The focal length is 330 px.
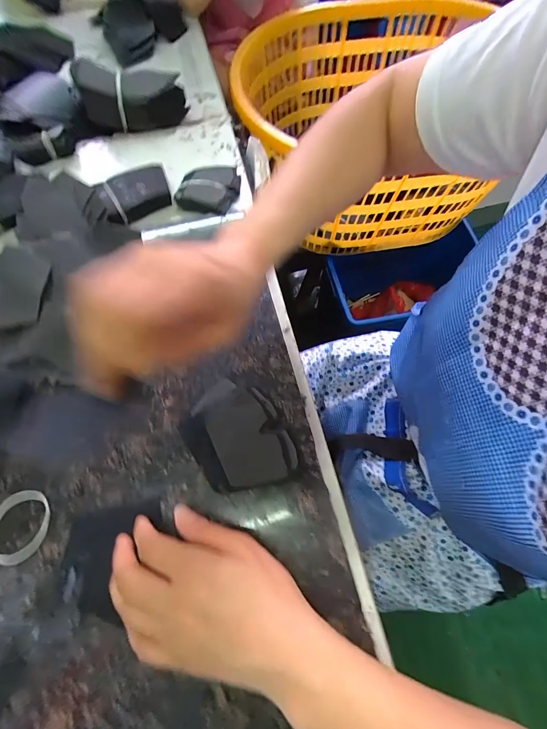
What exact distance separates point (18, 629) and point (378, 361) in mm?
420

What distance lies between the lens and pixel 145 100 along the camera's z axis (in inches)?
19.17

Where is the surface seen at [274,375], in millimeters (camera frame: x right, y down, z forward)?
(1, 11, 339)

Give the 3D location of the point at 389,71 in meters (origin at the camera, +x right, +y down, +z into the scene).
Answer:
(0.100, -0.253, 0.284)

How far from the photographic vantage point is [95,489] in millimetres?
299

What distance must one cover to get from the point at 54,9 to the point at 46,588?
97.2cm

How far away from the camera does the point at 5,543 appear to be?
27.7 cm

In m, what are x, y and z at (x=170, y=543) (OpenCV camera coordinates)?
(-0.076, 0.131, 0.241)

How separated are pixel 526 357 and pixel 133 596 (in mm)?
300

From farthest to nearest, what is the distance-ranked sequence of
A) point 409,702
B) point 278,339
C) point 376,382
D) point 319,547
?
point 376,382
point 278,339
point 319,547
point 409,702

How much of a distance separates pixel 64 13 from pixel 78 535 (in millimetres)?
912

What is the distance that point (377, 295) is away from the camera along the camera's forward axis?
110.7cm

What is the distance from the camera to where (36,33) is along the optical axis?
0.578 meters

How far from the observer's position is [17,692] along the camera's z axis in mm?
245

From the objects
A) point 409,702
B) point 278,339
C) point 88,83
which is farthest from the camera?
point 88,83

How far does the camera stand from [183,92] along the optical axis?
515mm

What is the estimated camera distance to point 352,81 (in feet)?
2.570

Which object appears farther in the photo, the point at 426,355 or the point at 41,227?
the point at 41,227

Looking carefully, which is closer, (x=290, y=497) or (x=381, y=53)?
(x=290, y=497)

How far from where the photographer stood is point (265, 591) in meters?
0.215

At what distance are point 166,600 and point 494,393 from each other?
0.256 m

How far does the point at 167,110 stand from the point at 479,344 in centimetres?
55.2
